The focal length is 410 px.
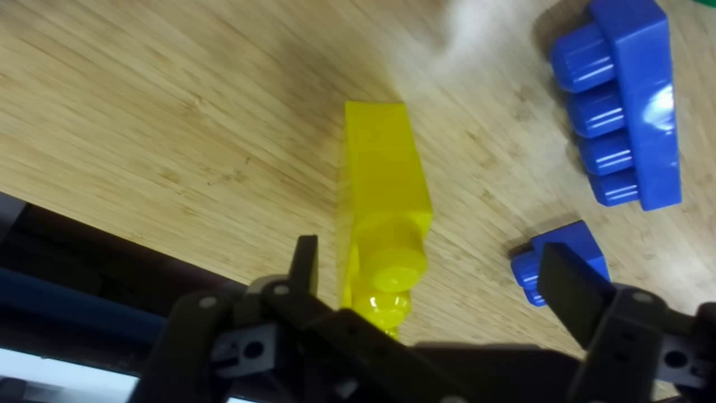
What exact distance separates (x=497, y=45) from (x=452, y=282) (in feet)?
0.678

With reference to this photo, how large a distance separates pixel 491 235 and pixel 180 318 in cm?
24.0

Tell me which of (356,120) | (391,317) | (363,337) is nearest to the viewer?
(363,337)

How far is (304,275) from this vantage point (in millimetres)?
125

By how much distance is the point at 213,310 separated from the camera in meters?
0.103

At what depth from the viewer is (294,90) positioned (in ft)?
0.654

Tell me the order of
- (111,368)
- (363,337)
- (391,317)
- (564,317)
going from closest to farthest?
(363,337) < (564,317) < (391,317) < (111,368)

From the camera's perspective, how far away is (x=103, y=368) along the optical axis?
338 mm

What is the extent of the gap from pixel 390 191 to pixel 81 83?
0.502ft

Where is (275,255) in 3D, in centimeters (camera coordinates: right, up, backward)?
(-6.0, -3.8, -30.1)

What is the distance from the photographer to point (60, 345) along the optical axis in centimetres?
32.2

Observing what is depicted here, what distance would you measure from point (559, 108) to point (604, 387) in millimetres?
176

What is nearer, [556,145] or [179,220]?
[556,145]

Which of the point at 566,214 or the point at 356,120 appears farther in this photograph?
the point at 566,214

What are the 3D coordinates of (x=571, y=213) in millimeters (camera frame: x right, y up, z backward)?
(147, -7, -281)

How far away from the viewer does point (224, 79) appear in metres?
0.194

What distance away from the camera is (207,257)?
0.299m

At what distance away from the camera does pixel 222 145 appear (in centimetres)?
22.3

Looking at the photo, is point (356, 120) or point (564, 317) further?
point (356, 120)

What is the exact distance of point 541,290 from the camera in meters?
0.160

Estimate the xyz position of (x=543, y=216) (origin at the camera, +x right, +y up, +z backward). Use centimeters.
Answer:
(12.8, -0.9, -28.2)

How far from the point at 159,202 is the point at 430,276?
206mm

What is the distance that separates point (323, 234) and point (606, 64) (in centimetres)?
18.9
